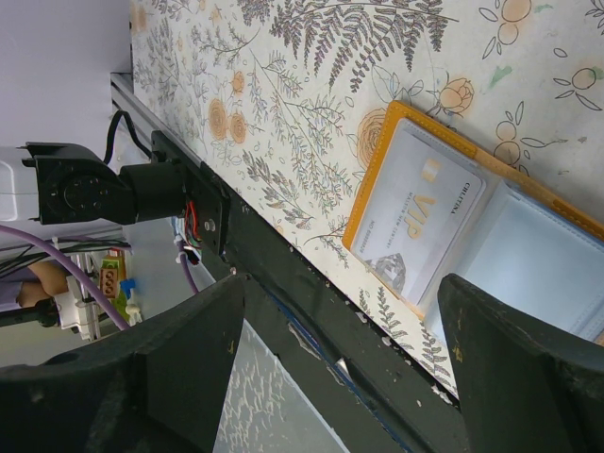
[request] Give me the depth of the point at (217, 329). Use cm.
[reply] 12.0
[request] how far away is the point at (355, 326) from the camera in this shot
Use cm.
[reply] 29.1
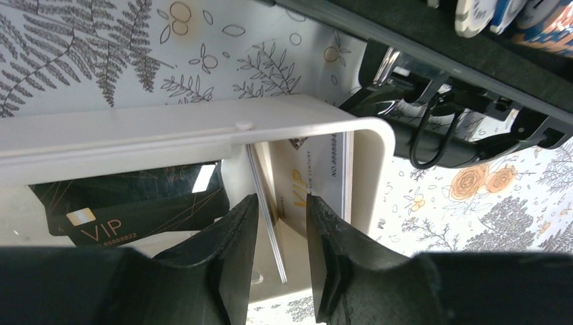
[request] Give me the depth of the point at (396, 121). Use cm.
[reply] 17.2
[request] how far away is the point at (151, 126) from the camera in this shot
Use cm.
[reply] 11.3
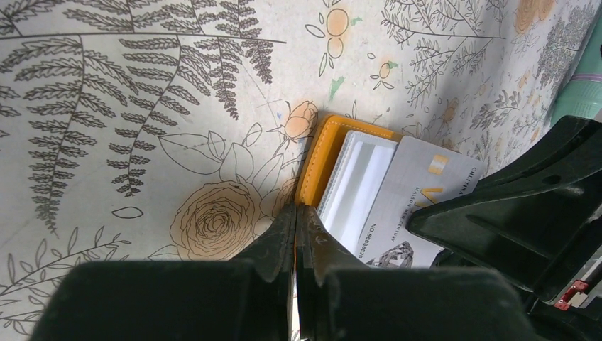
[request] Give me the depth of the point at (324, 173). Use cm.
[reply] 15.0
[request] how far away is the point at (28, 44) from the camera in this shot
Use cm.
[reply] 7.3
